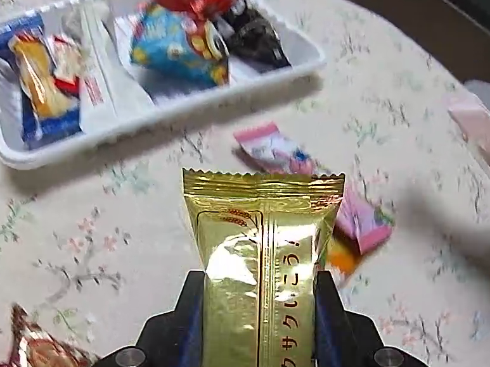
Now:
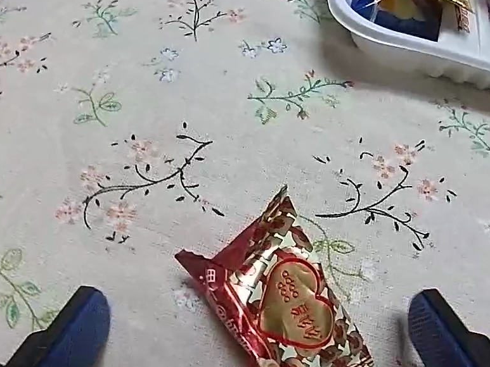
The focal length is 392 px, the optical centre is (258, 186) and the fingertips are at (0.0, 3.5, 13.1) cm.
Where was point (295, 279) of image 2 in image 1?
[43, 350]
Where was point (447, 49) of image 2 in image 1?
[82, 138]
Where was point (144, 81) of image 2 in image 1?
out of view
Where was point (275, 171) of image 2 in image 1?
[13, 287]
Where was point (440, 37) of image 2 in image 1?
[81, 124]
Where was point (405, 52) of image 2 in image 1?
[59, 154]
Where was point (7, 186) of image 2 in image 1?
out of view
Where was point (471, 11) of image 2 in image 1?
[98, 85]
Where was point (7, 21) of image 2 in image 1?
out of view
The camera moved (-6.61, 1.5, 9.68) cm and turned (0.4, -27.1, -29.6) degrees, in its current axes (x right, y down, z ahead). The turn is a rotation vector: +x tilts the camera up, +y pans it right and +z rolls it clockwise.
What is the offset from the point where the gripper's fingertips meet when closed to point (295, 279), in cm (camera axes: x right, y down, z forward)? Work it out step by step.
Match in image 1: (43, 350)
Lens distortion: too large to triangulate
Depth ≈ 11.8 cm
Right of the camera = (x - centre x) × depth / focal length = (295 - 258) × 11.8 / 392 = 1.1 cm
Down from the camera = (y - centre y) × depth / focal length = (279 - 186) × 11.8 / 392 = 2.8 cm
Offset = (right, down, depth) - fingertips = (1.1, 2.8, 11.8) - (0.0, 3.5, 13.1) = (1.1, -0.7, -1.3) cm
Between the fingers? yes
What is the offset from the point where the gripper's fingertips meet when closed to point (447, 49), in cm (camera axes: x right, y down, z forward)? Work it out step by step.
Match in image 1: (82, 138)
Lens distortion: too large to triangulate
Depth ≈ 17.6 cm
Right of the camera ≈ 9.7 cm
Down from the camera ≈ -7.1 cm
Offset = (right, down, depth) - fingertips = (9.7, -7.1, 17.6) - (0.0, 3.5, 13.1) = (9.7, -10.6, 4.5) cm
Between the fingers? no
